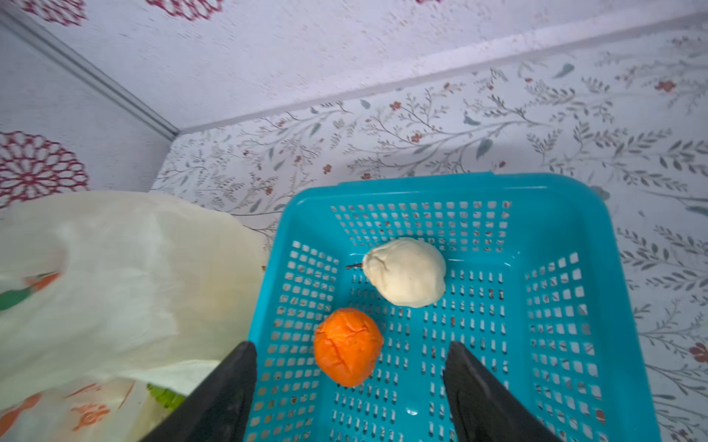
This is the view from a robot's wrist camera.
- Keeping the orange at pixel (347, 336) where it is, which way must the plastic bag at pixel (143, 310) be moved to reach it, right or left?
a) right
b) left
- a
- hand left of the teal basket at pixel (534, 302)?
a) No
b) Yes
- b
- Is a 2.3 inches forward movement of the gripper going to undershoot the plastic bag at pixel (143, 310) with the fingertips?
a) Yes
b) No
- a
- Would the gripper's fingertips be short of the orange at pixel (347, 336) after a 2 inches push forward?
a) Yes
b) No
- a
- Is 6 inches forward too short, in the sense that the gripper's fingertips would stop short of the teal basket at pixel (534, 302)?
a) No
b) Yes
- a
